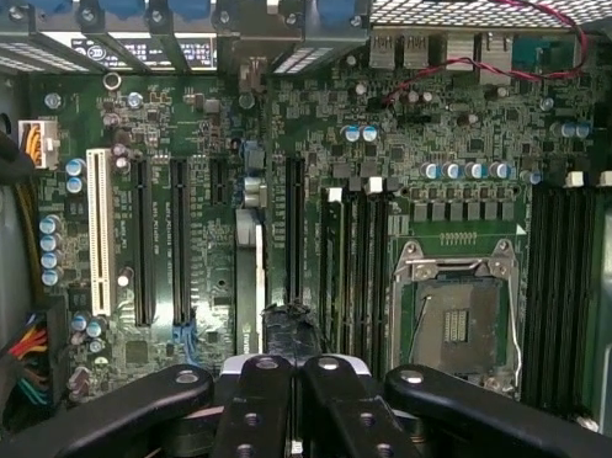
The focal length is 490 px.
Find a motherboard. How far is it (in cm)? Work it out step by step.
Position in the image: (205, 201)
Endpoints: (40, 227), (531, 220)
Apparent size = sqrt((531 - 40)**2 + (227 - 220)**2) = 491 px
Real size ~ 27.2 cm
Distance = focal length * real size / apparent size = 490 * 27.2 / 491 = 27.1 cm
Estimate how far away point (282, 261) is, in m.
0.266
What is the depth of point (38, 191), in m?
0.252
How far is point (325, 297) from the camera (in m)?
0.269
